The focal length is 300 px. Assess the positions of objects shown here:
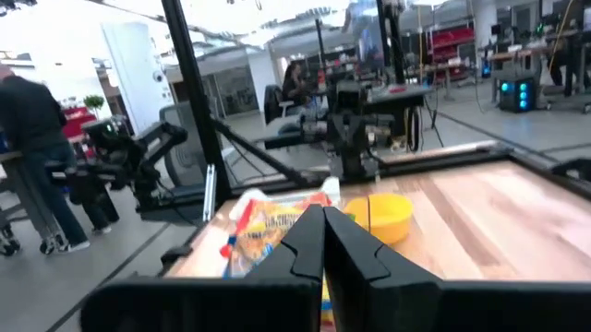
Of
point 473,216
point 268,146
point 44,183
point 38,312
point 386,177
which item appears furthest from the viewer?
point 44,183

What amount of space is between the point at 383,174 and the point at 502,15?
5233mm

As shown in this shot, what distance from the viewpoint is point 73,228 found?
2893 mm

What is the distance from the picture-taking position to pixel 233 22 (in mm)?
4220

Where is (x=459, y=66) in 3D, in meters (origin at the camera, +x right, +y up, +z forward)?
(2.578, 1.593, 4.695)

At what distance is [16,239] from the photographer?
3.347 m

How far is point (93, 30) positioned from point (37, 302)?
3.892 meters

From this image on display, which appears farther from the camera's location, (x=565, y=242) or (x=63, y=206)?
(x=63, y=206)

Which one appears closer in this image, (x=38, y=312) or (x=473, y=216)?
(x=473, y=216)

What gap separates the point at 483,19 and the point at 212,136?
17.363 feet

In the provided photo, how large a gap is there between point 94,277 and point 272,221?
8.480 feet

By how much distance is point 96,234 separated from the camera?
3.109 m

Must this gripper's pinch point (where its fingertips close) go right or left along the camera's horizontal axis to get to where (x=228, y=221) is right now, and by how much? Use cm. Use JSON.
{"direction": "left", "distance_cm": 16.9}

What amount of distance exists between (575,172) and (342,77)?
480 mm

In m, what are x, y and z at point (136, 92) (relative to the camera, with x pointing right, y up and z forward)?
(-2.129, 1.000, 3.966)

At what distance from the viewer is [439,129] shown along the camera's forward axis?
422.3cm

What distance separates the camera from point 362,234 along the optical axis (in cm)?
8.0

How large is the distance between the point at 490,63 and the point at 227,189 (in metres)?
5.288

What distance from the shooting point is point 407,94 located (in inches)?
47.02

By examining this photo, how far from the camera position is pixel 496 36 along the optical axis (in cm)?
456.2

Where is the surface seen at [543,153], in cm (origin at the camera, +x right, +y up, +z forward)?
(233.7, 13.3, 280.2)

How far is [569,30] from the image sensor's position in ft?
13.289

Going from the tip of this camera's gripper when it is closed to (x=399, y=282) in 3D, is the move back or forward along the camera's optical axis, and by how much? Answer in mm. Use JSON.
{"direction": "back", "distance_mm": 53}

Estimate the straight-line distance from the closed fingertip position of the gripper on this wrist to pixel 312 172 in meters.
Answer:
0.754

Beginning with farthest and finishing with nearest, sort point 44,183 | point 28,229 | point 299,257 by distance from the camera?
point 28,229 > point 44,183 > point 299,257

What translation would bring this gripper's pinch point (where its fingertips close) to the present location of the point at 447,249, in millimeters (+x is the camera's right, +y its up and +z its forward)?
(216, -104, 337)

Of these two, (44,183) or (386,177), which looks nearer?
(386,177)
